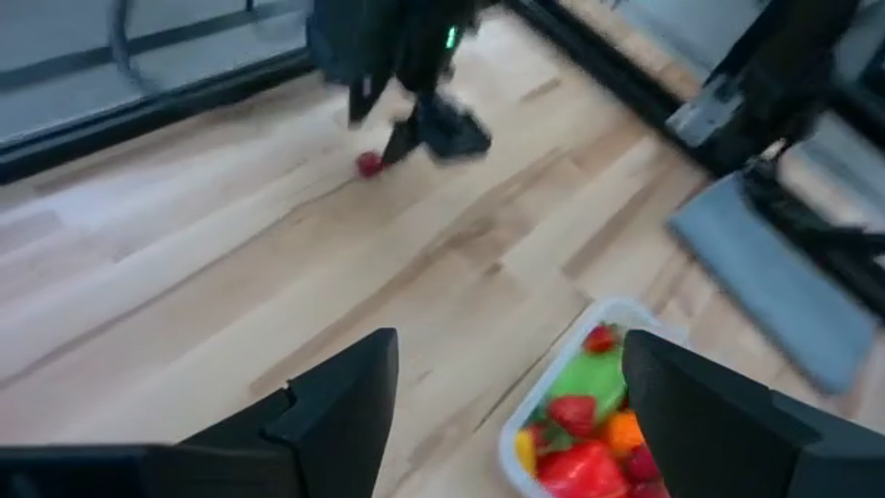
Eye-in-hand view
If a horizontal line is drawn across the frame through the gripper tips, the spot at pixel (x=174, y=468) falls below it.
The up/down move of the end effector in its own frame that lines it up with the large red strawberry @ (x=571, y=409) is 5.6 inches down.
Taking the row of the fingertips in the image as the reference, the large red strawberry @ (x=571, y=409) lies below it.
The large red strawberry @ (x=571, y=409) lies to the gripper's right.
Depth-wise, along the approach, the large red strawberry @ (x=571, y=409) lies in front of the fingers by 6.5 inches.
